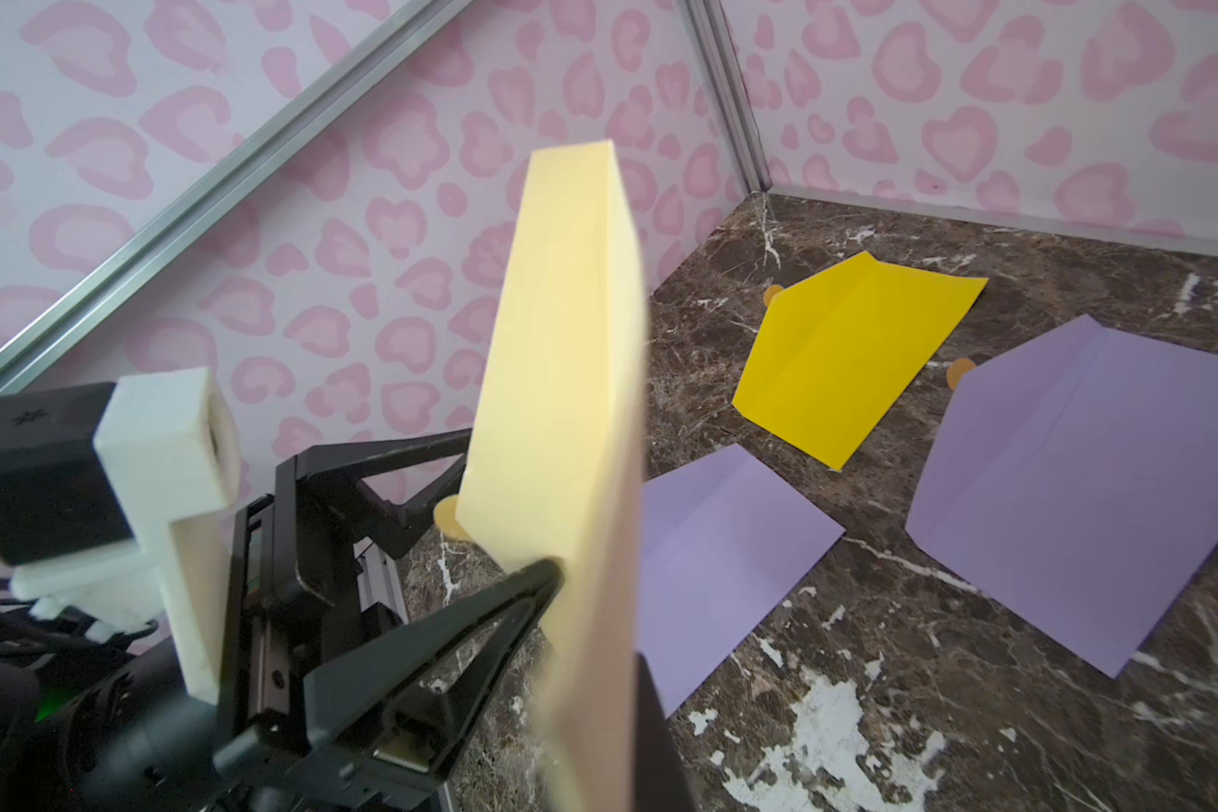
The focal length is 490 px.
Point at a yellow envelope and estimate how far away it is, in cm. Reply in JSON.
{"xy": [855, 329], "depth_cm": 48.8}
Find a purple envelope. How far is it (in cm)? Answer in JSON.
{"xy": [1108, 447], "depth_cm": 33.0}
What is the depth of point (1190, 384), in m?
0.33
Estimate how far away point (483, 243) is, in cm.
60.9
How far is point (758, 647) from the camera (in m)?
0.37
